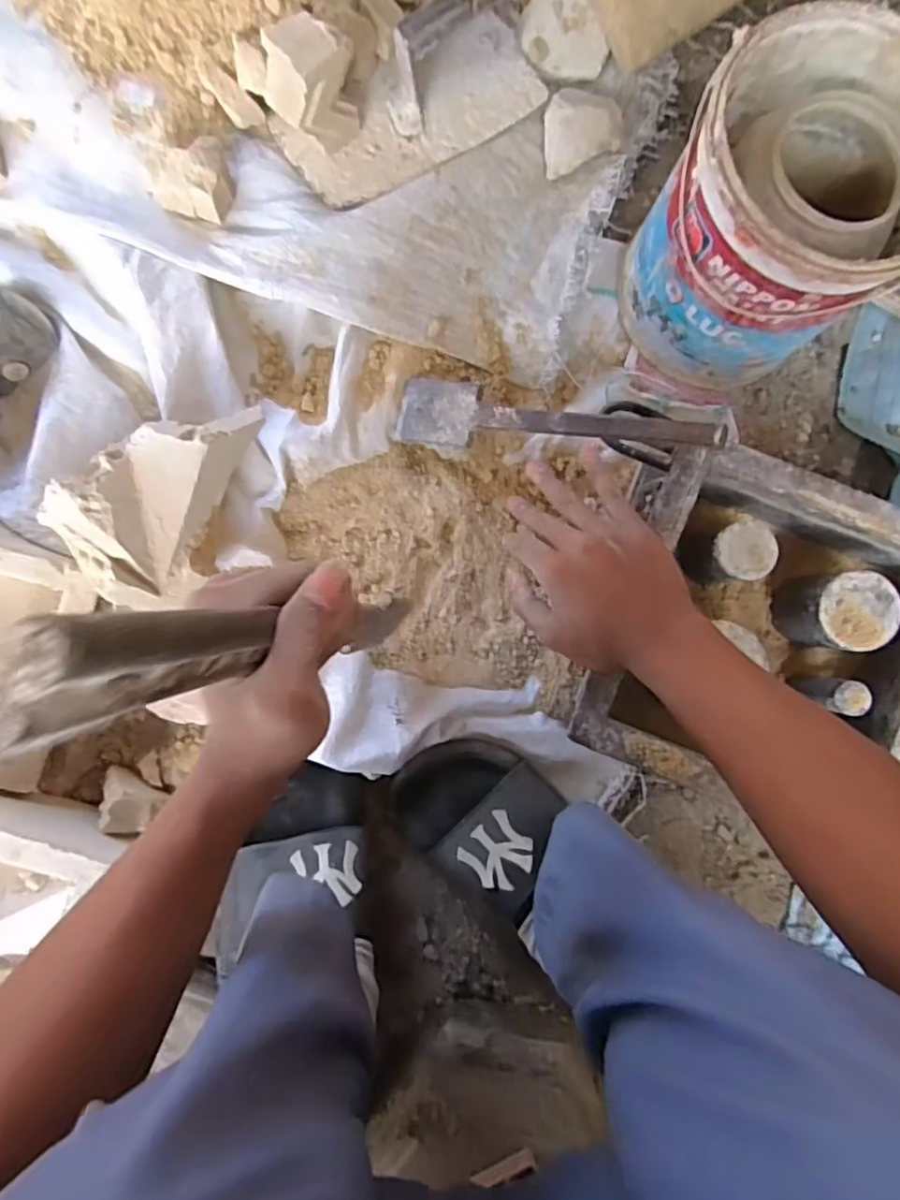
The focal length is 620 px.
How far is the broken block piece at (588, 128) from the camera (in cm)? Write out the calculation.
Edges: (567, 87), (566, 176)
Actual size across the line of sight ≈ 7.9 cm
Size in the image = √((567 − 566)² + (176 − 87)²) = 89 px
Depth = focal length × actual size ÷ size in the image = 620 × 7.9 ÷ 89 = 55.0 cm
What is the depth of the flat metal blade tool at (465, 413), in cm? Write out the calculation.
Edges: (402, 400), (722, 446)
Actual size across the line of sight ≈ 26.0 cm
Size in the image = √((722 − 402)² + (446 − 400)²) = 323 px
Depth = focal length × actual size ÷ size in the image = 620 × 26.0 ÷ 323 = 49.9 cm
